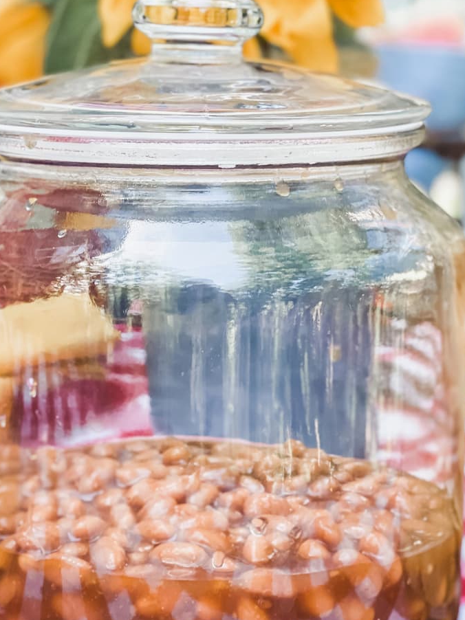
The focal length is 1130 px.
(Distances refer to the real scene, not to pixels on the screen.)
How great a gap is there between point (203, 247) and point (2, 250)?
9 cm

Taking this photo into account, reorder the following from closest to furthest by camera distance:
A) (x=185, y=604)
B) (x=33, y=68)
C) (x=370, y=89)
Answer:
1. (x=185, y=604)
2. (x=370, y=89)
3. (x=33, y=68)

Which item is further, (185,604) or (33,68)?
(33,68)

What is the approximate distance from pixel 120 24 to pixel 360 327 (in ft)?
0.79

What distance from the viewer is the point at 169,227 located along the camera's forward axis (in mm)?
470

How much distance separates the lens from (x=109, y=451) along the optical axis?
506 mm

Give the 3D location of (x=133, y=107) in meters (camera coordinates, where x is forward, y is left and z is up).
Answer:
(0.46, 0.04, 0.08)

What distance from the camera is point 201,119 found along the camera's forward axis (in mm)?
445

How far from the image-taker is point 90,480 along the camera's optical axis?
484 mm

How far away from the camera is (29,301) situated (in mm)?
490

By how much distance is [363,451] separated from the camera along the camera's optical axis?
0.51 m

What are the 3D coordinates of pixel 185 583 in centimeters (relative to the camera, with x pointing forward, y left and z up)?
(44, 2, -11)

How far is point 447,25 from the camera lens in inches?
45.7

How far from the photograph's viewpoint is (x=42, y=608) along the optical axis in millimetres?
463

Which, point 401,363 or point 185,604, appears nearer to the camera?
point 185,604

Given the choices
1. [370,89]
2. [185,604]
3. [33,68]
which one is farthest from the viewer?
[33,68]

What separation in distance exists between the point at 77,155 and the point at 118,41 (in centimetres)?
26

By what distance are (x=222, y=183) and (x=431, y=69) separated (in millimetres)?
630

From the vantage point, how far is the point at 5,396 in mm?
510

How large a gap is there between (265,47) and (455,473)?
0.32 metres

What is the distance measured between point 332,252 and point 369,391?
77mm

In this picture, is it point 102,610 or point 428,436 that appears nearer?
point 102,610

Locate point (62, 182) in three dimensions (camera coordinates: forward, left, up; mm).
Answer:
(488, 73, 55)
